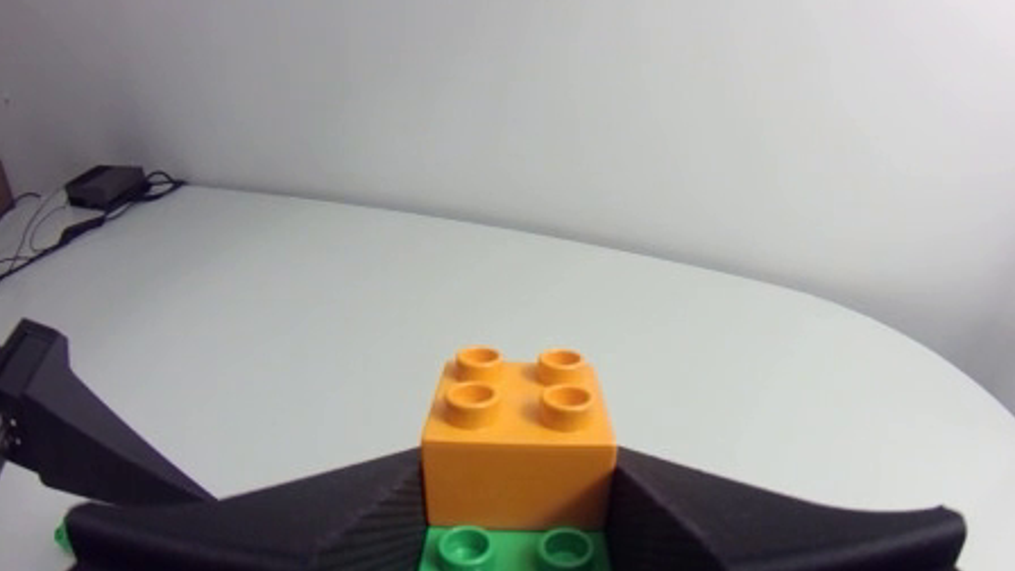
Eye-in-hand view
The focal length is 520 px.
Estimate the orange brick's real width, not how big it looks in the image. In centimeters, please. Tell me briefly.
3.2 centimeters wide.
